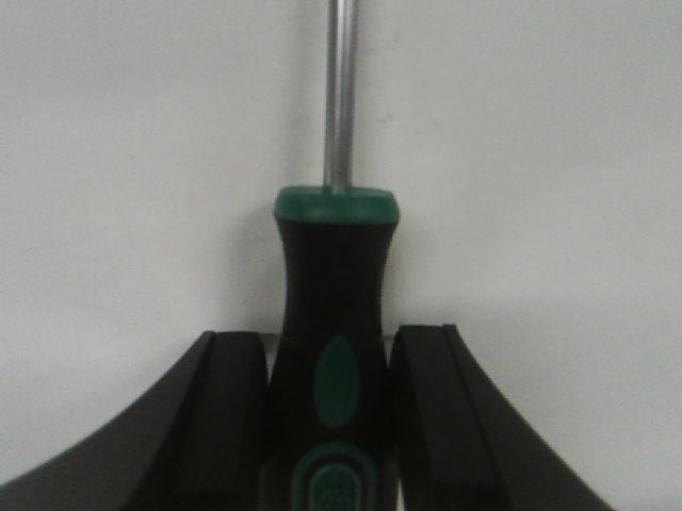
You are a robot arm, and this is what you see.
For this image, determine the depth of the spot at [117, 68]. About 12.3 centimeters
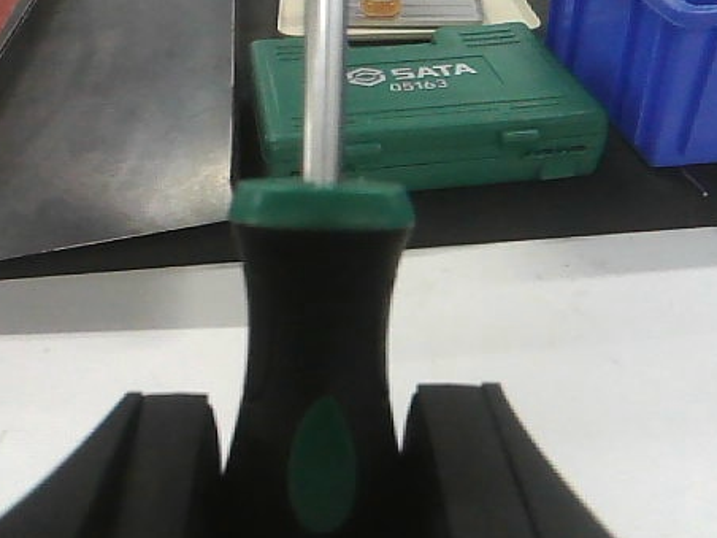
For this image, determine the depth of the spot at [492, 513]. About 8.5 centimeters
